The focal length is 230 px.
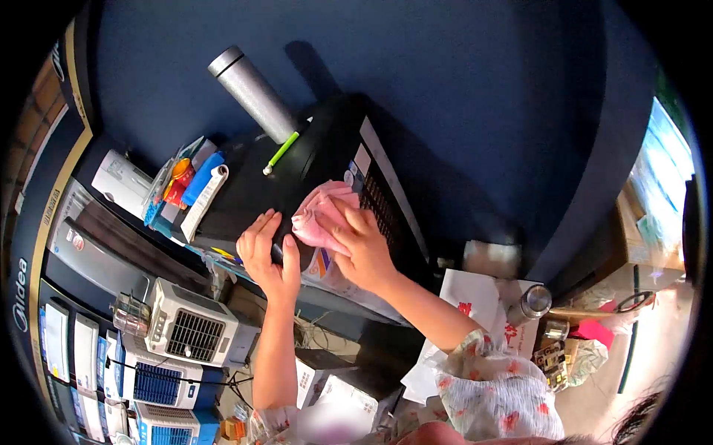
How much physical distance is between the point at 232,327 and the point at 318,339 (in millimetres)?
693

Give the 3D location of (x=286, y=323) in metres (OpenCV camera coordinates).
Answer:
(-0.093, 0.126, 0.289)

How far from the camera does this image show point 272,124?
0.37 m

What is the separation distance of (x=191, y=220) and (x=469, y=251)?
3.004ft

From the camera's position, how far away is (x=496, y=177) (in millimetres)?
537

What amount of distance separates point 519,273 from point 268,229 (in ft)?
2.60

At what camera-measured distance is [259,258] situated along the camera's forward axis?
263 mm

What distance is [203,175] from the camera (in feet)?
1.68

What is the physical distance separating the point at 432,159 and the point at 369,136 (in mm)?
195

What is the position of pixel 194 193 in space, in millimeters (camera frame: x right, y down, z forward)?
(-430, -106, 502)

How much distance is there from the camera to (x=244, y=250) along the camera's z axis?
0.28 metres

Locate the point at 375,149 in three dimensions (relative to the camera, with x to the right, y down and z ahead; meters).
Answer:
(0.049, -0.183, 0.482)

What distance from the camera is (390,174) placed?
0.54 meters

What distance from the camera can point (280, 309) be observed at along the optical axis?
28.7cm

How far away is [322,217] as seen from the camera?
0.975 feet

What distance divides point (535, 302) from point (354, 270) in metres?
0.43

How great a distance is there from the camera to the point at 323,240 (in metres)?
0.29
